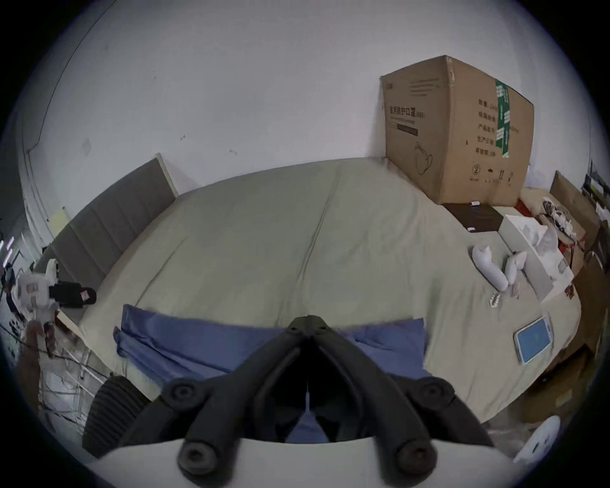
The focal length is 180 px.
Prompt: What's the as-the-crow-flies distance from point (365,199) to point (260,118)? Give it in millimeters.
Response: 785

Prompt: what is distance of point (365,199) to the camera
Give it in millimeters.
Response: 575

Prompt: Let me know the depth of point (356,171). Give it in millimeters.
Response: 794

Prompt: What's the camera depth reading for point (260,118)? Give it in millimeters.
Response: 851

